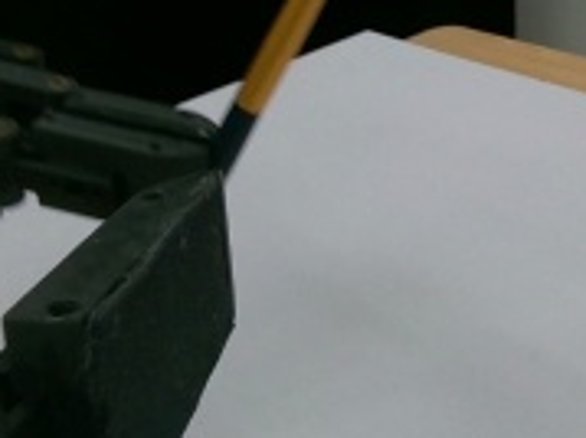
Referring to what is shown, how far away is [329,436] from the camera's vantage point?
271 millimetres

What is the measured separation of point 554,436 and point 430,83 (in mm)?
333

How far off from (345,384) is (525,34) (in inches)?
66.06

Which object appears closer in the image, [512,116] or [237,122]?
[237,122]

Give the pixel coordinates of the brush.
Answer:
[296,21]

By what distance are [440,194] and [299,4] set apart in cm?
24.8

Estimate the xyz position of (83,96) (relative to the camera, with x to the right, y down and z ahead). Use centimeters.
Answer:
(-5.4, -3.3, 19.9)

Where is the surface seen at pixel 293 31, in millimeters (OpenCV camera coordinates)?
(0, -43, 164)

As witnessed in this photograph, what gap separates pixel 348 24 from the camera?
1610 mm

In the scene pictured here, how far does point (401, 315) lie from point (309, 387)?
0.052 m

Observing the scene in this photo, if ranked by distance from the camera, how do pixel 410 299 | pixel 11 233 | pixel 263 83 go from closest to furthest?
pixel 263 83 → pixel 410 299 → pixel 11 233

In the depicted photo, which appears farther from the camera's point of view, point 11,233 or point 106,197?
point 11,233

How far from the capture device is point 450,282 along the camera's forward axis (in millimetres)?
329

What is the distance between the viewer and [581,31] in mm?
1607

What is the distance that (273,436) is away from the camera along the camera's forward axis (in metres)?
0.277

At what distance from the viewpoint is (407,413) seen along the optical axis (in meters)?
0.271

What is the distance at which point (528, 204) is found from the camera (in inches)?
14.44

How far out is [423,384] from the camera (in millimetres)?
281
